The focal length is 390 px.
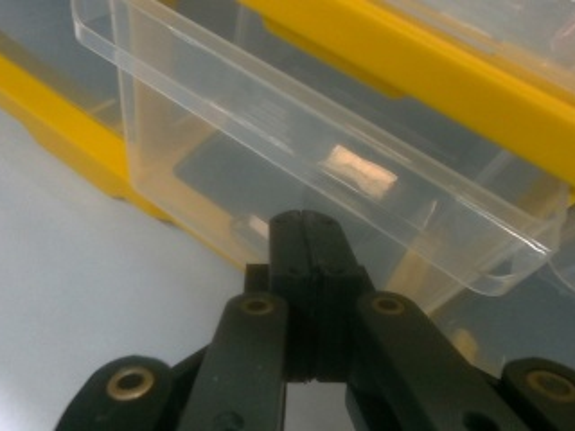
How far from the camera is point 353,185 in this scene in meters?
0.081

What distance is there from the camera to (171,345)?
0.479 ft

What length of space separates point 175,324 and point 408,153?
4.57 inches

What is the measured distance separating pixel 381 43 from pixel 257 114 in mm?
29

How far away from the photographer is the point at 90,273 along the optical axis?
0.505ft

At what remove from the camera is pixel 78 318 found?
14.3 cm

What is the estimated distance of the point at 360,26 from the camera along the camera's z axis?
0.264ft

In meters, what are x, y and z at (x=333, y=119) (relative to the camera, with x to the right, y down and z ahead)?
(0.009, -0.018, 0.074)

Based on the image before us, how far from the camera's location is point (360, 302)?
0.236ft

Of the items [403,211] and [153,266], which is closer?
[403,211]

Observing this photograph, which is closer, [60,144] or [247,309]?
[247,309]

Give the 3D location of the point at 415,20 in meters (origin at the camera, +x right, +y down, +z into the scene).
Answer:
(0.026, -0.039, 0.079)

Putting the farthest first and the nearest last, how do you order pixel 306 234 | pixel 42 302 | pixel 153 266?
pixel 153 266 → pixel 42 302 → pixel 306 234

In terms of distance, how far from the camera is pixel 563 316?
7.33 inches

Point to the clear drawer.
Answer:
(317, 169)

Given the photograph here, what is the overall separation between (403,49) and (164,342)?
0.127m

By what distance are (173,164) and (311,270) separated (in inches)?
3.84

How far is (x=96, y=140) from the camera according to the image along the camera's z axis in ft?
0.538
